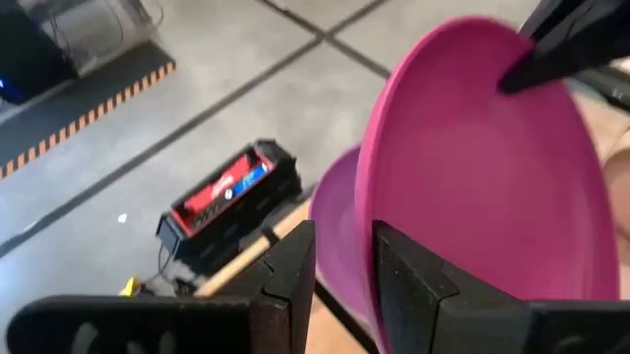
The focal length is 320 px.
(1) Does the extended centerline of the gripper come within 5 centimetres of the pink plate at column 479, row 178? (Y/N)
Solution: N
